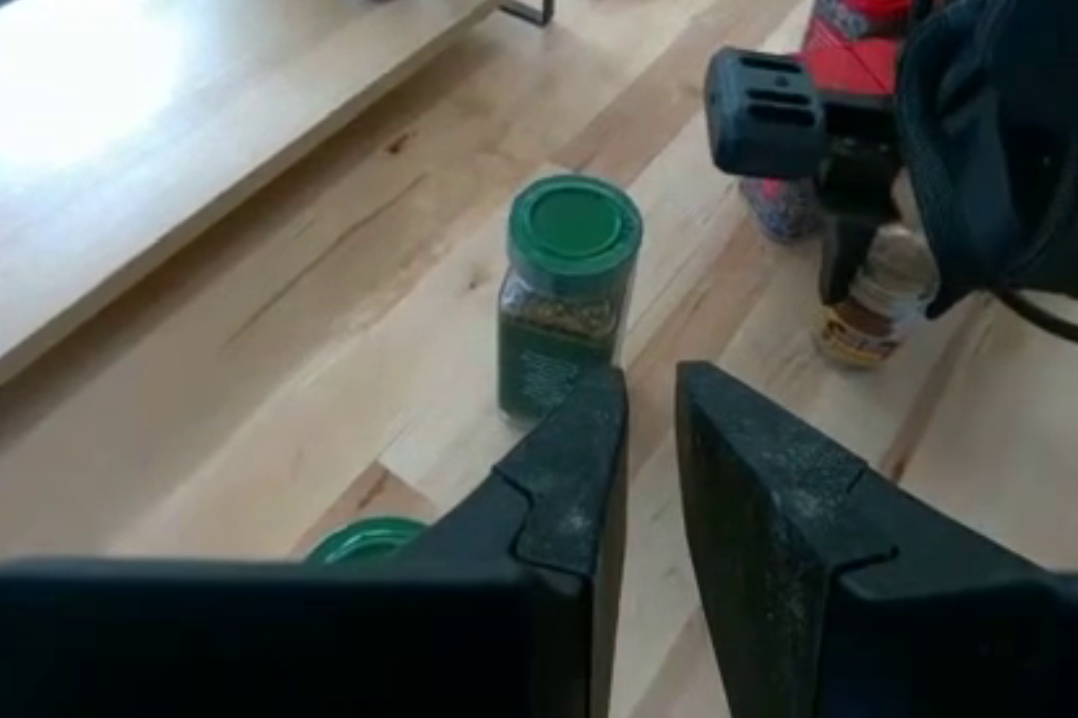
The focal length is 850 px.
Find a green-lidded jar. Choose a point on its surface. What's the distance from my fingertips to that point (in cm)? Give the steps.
Where the fingertips would meet: pixel (640, 405), depth ≈ 11.0 cm
Green-lidded jar: pixel (570, 291), depth ≈ 27.7 cm
Ahead = object depth - fingertip depth = 27.7 - 11.0 = 16.7 cm
Right of the fingertips ≈ -0.7 cm
Down from the fingertips ≈ -0.8 cm
Distance = √(ahead² + right² + down²) = √(16.7² + (-0.7)² + (-0.8)²) = 16.7 cm
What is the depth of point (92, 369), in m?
0.354
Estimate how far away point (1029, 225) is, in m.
0.236
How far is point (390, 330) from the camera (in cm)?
37.5
